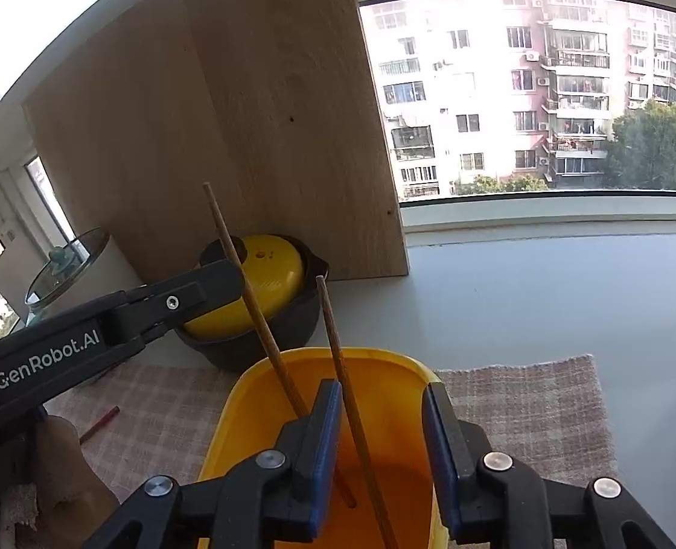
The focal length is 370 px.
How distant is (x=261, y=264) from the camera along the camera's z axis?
36.3 centimetres

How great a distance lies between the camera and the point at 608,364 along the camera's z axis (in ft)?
0.886

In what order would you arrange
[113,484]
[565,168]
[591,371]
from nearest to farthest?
[591,371]
[113,484]
[565,168]

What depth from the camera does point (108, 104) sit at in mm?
378

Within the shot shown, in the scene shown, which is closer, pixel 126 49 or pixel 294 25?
pixel 294 25

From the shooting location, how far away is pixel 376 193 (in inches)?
15.22

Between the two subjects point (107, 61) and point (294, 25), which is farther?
point (107, 61)

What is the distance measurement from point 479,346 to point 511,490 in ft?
0.960

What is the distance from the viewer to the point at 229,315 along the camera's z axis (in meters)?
0.334

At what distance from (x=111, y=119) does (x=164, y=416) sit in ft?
1.230

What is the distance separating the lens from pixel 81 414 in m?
0.405

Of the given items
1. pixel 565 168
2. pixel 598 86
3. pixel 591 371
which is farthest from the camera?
pixel 565 168

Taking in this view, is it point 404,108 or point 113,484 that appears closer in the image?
point 113,484

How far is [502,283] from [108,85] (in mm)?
543

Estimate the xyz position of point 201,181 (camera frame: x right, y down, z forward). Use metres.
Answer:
(-0.168, -0.113, 0.423)

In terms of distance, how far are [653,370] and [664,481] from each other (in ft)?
0.368

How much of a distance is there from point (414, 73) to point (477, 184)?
0.175 metres

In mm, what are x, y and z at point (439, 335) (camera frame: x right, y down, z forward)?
(102, 61, 359)

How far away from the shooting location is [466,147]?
44.5 centimetres

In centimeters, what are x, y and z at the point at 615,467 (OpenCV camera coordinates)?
(20.7, 14.5, 19.3)

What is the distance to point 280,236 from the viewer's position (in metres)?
0.421

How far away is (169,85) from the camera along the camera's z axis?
0.353m

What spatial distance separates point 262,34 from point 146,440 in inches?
17.42
